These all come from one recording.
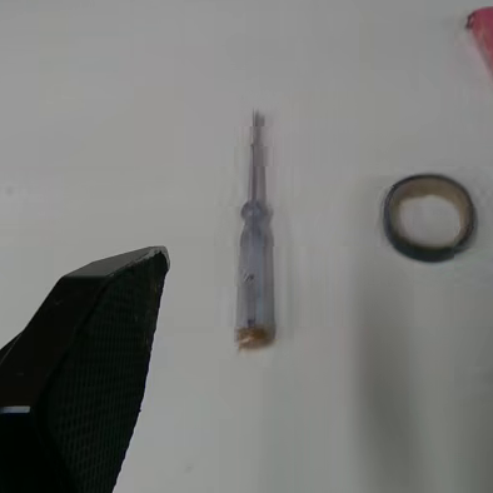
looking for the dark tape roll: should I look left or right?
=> Right
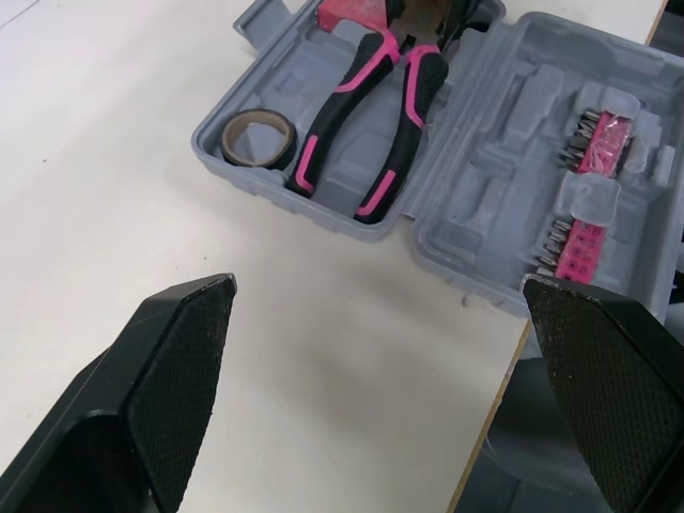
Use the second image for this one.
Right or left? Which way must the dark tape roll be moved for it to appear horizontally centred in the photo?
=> Right
